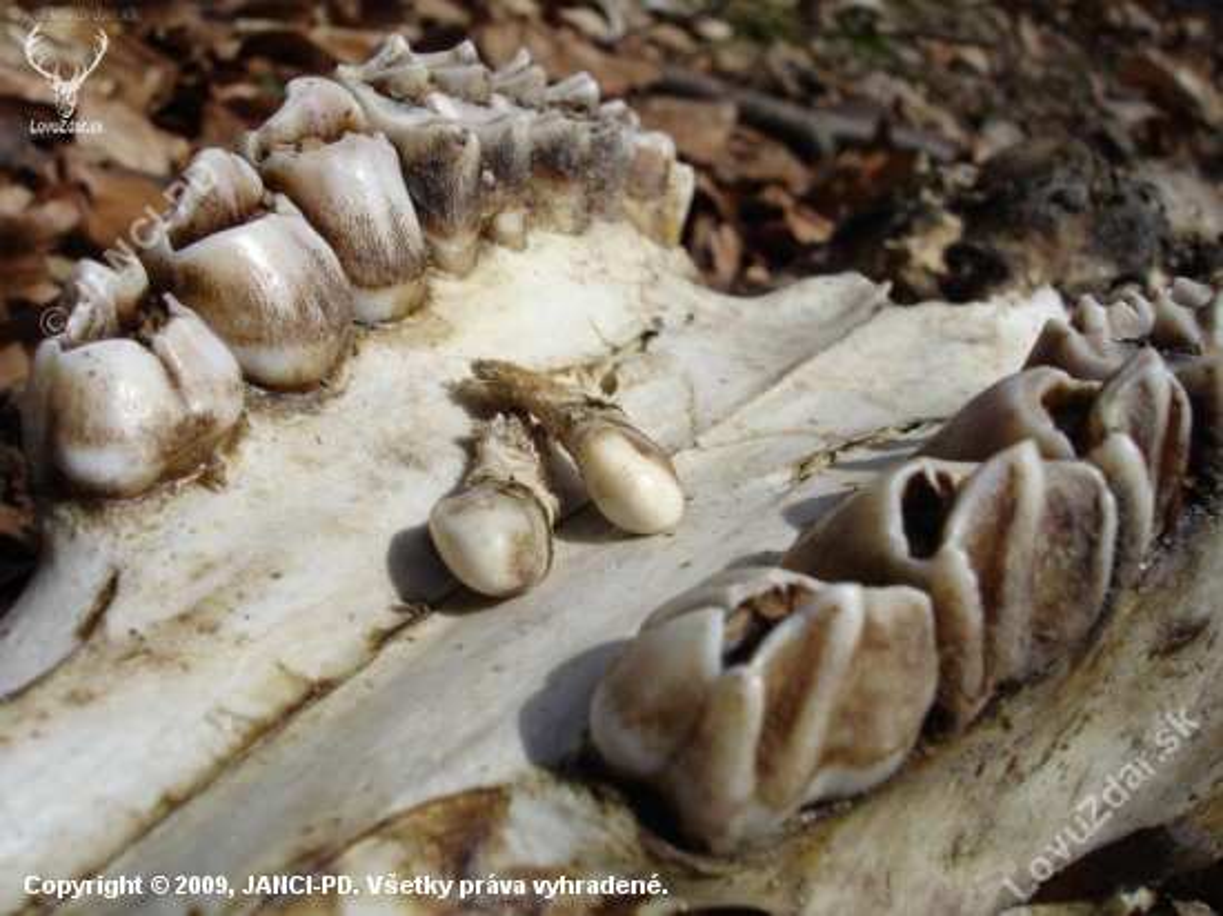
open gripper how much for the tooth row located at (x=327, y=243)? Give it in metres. 0.019 meters.
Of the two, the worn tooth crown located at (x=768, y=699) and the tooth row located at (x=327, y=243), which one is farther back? The tooth row.
